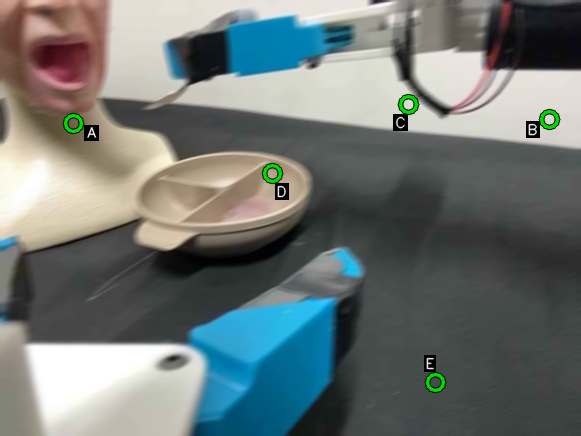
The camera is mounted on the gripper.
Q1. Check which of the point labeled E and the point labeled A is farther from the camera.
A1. The point labeled A is further away.

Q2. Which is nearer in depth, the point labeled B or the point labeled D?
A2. The point labeled D, by the look of it.

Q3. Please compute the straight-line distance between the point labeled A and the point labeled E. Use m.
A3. Somewhere around 0.408 m.

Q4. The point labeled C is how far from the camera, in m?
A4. Depth: 0.610 m.

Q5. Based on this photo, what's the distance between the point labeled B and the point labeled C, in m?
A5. Looks like 0.189 m.

